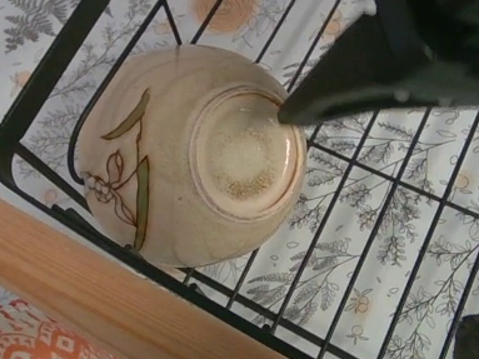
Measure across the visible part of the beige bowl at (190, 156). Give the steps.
Physical span ≈ 10.1 cm
Edge pixels: (158, 51), (224, 259)
Apparent span = sqrt((224 - 158)^2 + (259 - 51)^2) = 218 px
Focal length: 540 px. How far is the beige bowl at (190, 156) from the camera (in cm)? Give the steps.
Distance from the camera = focal length * physical span / apparent span = 540 * 10.1 / 218 = 25.0 cm
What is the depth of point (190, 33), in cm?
38.4
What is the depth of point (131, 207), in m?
0.239
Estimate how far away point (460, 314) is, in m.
0.291
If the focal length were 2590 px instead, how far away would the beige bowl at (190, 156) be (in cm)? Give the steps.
Distance from the camera = focal length * physical span / apparent span = 2590 * 10.1 / 218 = 120.0 cm
